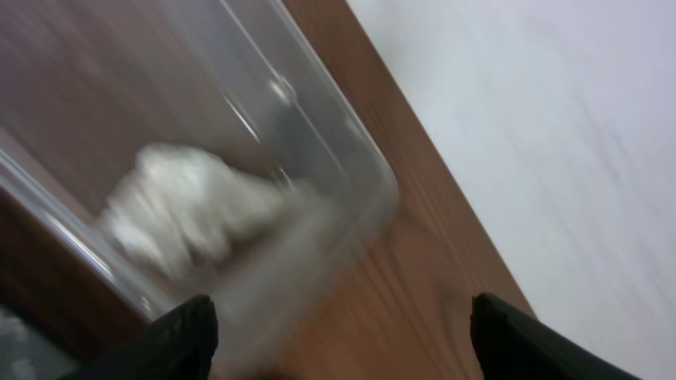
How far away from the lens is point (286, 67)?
0.278 metres

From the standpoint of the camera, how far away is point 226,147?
0.797 feet

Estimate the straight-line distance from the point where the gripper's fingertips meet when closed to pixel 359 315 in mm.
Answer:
212

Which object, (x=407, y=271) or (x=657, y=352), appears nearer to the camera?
(x=407, y=271)

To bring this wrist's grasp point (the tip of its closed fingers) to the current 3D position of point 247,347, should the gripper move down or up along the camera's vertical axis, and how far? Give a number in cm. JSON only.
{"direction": "down", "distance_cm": 7.6}

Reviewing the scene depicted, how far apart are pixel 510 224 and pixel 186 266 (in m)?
0.324

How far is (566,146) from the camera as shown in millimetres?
283

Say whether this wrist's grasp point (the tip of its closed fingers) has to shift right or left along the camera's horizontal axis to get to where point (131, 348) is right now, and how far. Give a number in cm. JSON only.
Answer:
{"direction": "left", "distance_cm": 4.0}

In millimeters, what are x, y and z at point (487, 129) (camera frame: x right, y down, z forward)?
(137, -57, 318)

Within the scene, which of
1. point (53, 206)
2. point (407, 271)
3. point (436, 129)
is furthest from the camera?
point (436, 129)

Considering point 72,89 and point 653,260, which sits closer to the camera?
point 72,89

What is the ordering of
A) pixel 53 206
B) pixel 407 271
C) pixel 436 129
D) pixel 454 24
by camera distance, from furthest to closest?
pixel 436 129
pixel 407 271
pixel 454 24
pixel 53 206

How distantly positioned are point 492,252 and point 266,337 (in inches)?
11.28

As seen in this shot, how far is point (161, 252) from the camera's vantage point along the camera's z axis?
20.7 centimetres

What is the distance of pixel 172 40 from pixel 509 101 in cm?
26.5

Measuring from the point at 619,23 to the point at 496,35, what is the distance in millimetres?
75

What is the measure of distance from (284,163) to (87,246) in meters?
0.136

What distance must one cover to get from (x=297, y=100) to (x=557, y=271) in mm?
331

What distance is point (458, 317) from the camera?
0.365m

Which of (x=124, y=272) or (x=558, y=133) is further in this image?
(x=558, y=133)

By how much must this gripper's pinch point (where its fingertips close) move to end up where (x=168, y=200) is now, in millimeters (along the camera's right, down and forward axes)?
(-104, -28, 112)

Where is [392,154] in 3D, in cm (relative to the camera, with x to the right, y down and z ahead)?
(5.0, -3.5, 33.5)

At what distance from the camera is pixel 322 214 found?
284mm

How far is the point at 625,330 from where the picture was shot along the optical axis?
365mm

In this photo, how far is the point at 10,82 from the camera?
181mm

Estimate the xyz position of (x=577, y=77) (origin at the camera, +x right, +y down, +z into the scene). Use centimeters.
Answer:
(17.2, -8.2, 24.7)

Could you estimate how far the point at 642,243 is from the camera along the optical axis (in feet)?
0.964
